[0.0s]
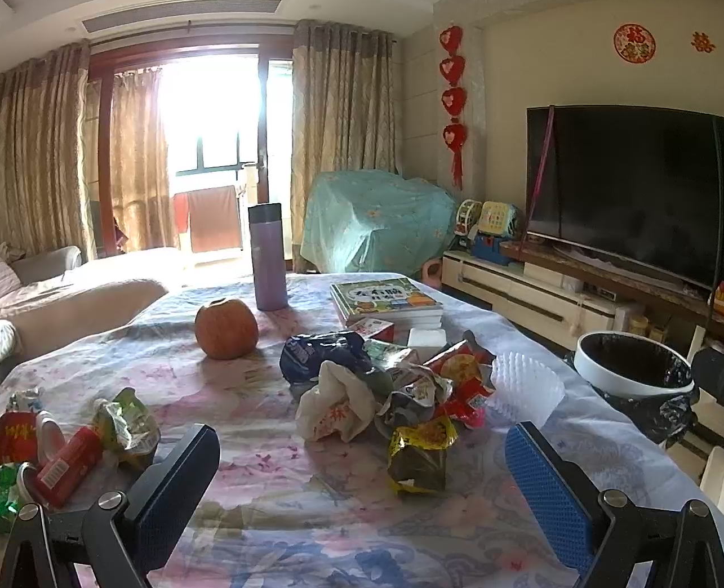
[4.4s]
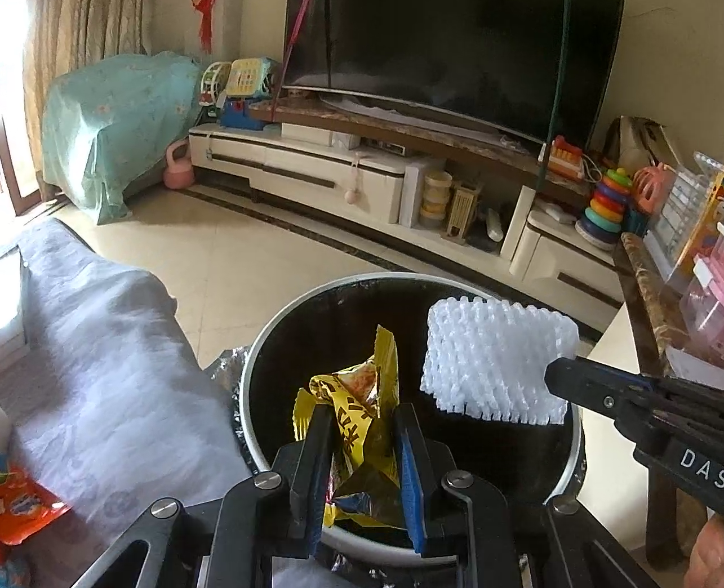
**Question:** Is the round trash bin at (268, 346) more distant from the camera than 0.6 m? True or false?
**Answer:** False.

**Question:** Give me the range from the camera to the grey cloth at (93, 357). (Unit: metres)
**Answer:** 0.21

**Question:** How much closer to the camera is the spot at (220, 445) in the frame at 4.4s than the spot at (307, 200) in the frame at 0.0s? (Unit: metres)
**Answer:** 2.70

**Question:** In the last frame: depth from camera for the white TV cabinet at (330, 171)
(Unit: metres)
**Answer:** 1.28

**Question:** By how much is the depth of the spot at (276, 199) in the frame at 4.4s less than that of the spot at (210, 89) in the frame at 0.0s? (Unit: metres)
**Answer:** 1.57

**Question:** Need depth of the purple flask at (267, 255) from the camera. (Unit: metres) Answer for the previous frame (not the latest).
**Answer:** 0.67

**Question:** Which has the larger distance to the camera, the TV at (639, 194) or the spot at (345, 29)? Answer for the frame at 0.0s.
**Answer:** spot at (345, 29)

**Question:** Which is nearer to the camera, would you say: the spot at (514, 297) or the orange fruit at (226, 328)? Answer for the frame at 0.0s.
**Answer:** orange fruit at (226, 328)

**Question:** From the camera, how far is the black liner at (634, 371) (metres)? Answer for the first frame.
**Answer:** 0.51

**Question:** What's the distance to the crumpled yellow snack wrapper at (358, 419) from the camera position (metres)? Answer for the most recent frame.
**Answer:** 0.11

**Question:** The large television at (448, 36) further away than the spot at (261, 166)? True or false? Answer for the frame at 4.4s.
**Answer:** False.

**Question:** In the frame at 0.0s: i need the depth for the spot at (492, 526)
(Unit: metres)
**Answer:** 0.21

